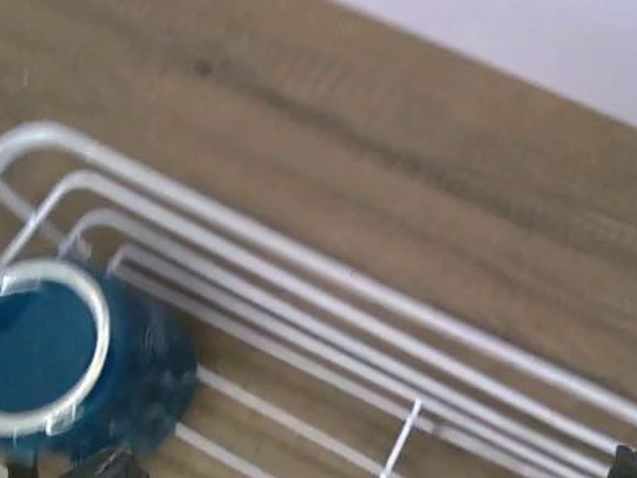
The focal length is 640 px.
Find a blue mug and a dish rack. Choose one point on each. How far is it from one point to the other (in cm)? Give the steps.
Blue mug: pixel (59, 362), depth ≈ 26.0 cm
Dish rack: pixel (456, 408), depth ≈ 35.3 cm
Difference across the image ≈ 18.0 cm
Depth difference = 35.3 - 26.0 = 9.3 cm
Total distance = sqrt(difference across the image^2 + depth difference^2) = sqrt(18.0^2 + 9.3^2) = 20.3 cm
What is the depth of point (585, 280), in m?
0.38
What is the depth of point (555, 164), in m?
0.41
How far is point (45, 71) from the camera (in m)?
0.43
